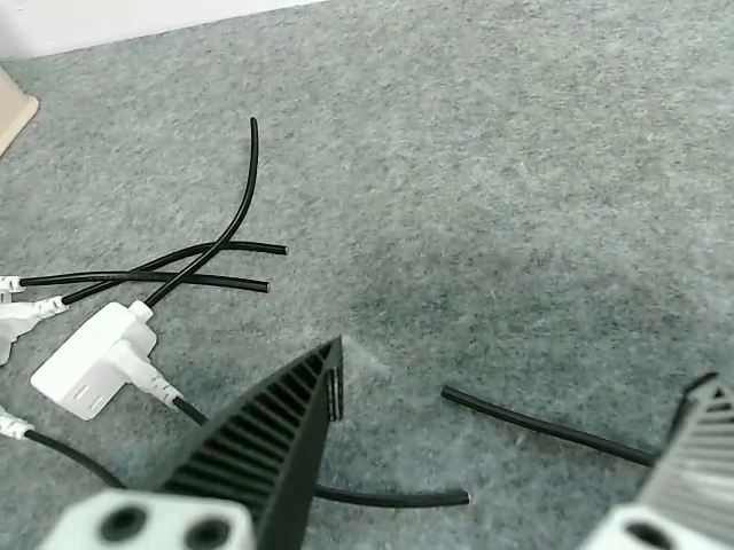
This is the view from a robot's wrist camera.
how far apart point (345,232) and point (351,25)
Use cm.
18.7 cm
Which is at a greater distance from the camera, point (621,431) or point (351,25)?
point (351,25)
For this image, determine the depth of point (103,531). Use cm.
7.0 cm
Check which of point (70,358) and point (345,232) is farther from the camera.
point (345,232)
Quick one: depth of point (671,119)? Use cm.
25.7 cm
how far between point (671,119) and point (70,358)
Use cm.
30.3 cm
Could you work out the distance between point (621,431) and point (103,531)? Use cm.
17.1 cm
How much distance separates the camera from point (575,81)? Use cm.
28.8 cm
